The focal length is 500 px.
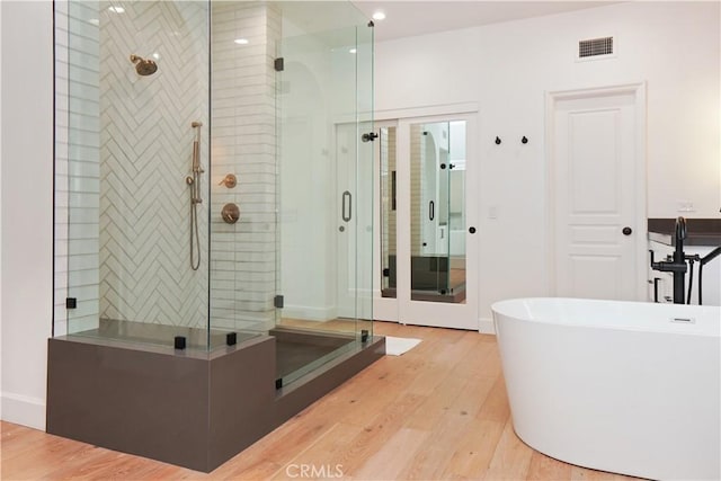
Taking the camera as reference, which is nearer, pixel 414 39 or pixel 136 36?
pixel 136 36

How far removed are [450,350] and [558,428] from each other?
5.91ft

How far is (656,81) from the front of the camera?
3.87 m

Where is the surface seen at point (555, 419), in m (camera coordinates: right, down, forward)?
(0.79, 0.72, 2.02)

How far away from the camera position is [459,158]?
4.54 m

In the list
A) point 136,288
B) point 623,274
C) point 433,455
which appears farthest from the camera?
point 623,274

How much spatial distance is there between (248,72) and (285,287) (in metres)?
1.33

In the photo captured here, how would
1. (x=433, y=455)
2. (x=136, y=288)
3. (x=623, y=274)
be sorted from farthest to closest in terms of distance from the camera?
(x=623, y=274) > (x=136, y=288) > (x=433, y=455)

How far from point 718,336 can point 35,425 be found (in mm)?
2857

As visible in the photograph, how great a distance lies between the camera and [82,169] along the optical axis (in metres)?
2.38

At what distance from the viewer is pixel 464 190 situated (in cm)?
452

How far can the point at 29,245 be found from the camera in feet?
7.73

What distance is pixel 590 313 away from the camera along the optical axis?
2697 millimetres

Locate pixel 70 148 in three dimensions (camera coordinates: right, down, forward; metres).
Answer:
(-1.36, -0.43, 2.35)

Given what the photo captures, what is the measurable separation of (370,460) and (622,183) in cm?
318

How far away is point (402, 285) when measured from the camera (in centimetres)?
482

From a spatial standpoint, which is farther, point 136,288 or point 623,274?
point 623,274

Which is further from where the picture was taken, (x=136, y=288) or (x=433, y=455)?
(x=136, y=288)

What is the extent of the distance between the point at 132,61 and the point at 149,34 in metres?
0.20

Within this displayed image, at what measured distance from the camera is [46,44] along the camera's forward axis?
2322 millimetres

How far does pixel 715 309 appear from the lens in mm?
2365

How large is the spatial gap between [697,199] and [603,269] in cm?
84

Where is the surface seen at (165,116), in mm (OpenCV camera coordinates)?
(-1064, -674, 2730)
